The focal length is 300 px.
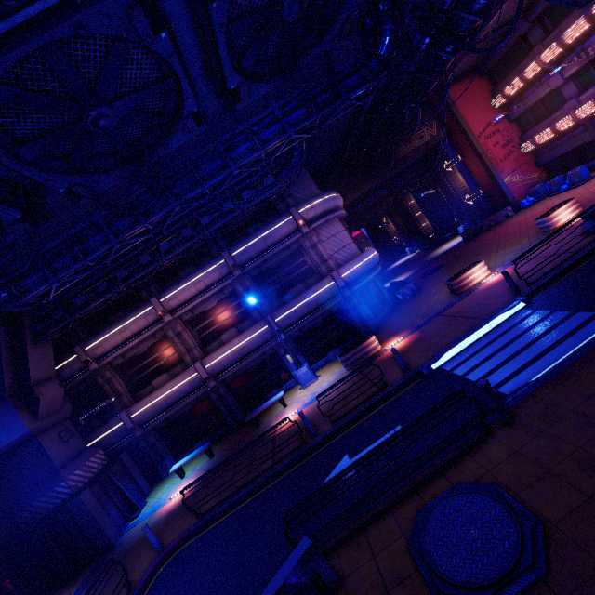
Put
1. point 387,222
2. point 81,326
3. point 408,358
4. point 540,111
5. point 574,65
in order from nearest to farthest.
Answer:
point 408,358 < point 81,326 < point 574,65 < point 540,111 < point 387,222

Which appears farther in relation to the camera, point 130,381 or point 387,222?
point 387,222

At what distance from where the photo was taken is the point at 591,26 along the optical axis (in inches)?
732

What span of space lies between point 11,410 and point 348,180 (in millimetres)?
27446

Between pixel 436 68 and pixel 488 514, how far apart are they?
1890cm

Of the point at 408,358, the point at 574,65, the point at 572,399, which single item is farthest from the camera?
the point at 574,65

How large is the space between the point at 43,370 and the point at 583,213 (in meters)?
25.8

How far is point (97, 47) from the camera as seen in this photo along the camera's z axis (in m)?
6.67

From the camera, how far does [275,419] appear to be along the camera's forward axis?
15602 mm

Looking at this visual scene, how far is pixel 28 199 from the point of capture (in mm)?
9703

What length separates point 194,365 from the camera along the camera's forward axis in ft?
57.3

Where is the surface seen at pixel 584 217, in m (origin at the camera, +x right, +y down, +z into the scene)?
(11.73, -3.29, 12.16)

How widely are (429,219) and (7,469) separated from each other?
41803 mm

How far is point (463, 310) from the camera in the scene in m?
13.8

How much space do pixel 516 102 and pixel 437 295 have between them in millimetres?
20227

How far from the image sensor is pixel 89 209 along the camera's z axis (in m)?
12.5

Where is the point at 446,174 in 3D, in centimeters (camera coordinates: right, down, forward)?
(1509, -1245, 3008)

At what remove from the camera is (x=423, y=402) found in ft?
31.5

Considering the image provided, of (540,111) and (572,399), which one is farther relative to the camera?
(540,111)

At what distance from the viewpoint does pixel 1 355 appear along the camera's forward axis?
13.6 meters

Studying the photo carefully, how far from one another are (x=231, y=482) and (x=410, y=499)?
27.4ft

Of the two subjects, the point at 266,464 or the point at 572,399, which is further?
the point at 266,464

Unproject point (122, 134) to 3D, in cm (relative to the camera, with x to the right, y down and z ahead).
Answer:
(-542, -504, 920)
